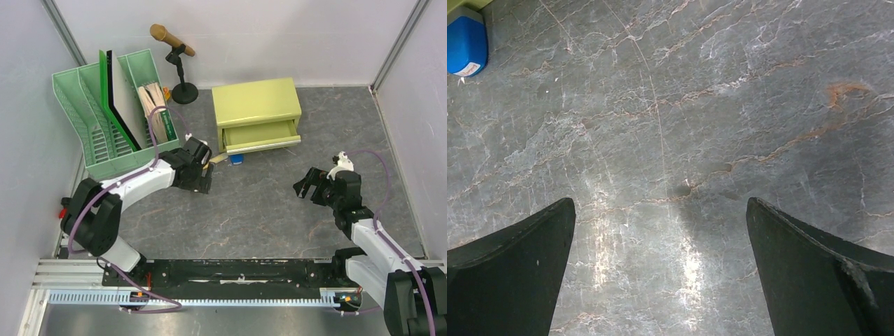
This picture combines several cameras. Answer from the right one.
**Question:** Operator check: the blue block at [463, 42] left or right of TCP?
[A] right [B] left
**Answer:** [B] left

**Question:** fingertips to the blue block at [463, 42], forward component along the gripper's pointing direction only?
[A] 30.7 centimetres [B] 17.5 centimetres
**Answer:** [B] 17.5 centimetres

